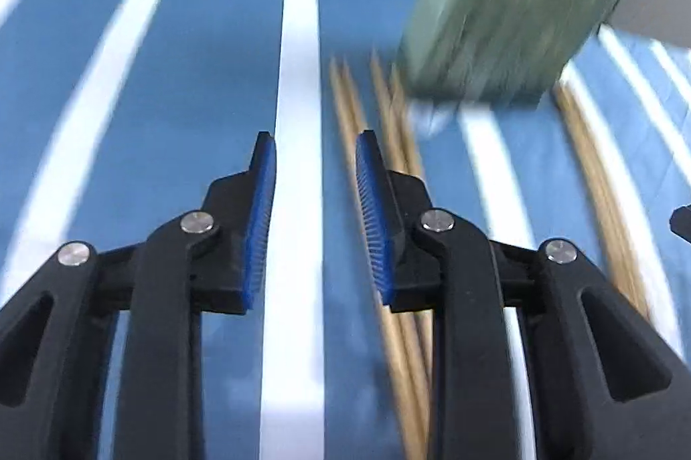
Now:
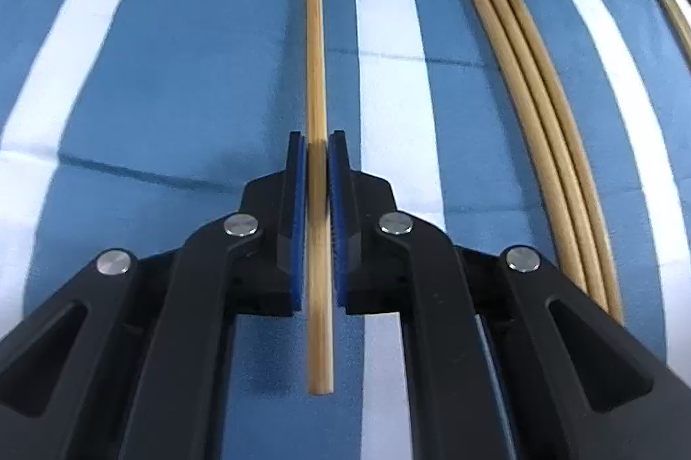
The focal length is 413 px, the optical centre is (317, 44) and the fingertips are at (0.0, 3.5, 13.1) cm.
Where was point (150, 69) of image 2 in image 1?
[124, 195]
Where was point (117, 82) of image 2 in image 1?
[102, 207]
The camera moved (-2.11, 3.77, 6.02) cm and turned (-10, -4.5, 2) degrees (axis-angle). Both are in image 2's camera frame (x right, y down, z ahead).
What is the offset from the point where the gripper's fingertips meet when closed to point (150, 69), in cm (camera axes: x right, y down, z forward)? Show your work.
Same point in image 1: (124, 195)
Lens distortion: too large to triangulate
Depth ~ 14.6 cm
Right of the camera ~ -6.3 cm
Down from the camera ~ 0.9 cm
From the fingertips = (right, down, depth) - fingertips = (-6.3, 0.9, 14.6) - (0.0, 3.5, 13.1) = (-6.3, -2.6, 1.5) cm
If I closed now, would that point be between the fingertips? no
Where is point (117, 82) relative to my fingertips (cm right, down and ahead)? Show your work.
Same point in image 1: (102, 207)
Lens distortion: too large to triangulate
Depth ~ 14.1 cm
Right of the camera ~ -7.5 cm
Down from the camera ~ 1.4 cm
From the fingertips = (right, down, depth) - fingertips = (-7.5, 1.4, 14.1) - (0.0, 3.5, 13.1) = (-7.5, -2.1, 1.0) cm
If I closed now, would that point be between the fingertips? no
